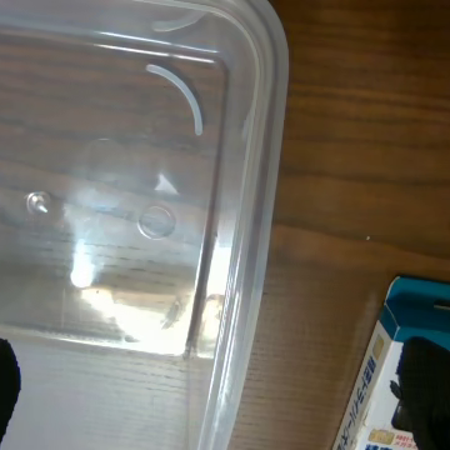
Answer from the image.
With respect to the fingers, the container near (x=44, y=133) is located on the left.
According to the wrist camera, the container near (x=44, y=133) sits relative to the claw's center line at 3.0 centimetres up.
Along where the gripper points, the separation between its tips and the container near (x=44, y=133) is 12.3 centimetres.
